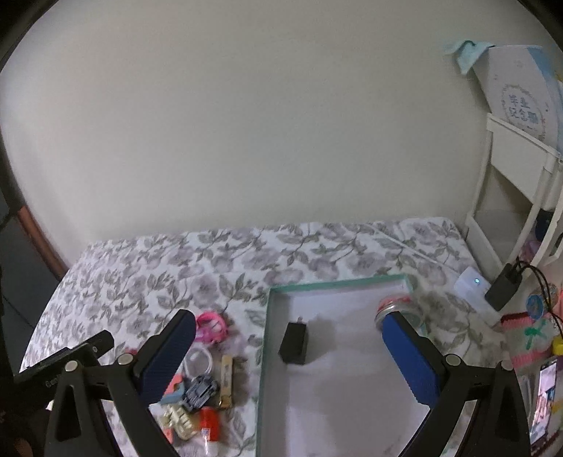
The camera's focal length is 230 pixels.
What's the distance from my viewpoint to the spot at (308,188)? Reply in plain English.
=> I'd estimate 48.7 cm.
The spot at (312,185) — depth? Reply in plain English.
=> Approximately 48.1 cm.
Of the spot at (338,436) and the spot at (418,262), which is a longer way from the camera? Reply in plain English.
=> It would be the spot at (418,262).
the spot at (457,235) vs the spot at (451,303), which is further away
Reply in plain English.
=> The more distant is the spot at (457,235).
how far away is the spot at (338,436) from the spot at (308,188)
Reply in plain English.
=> About 45.8 cm apart.
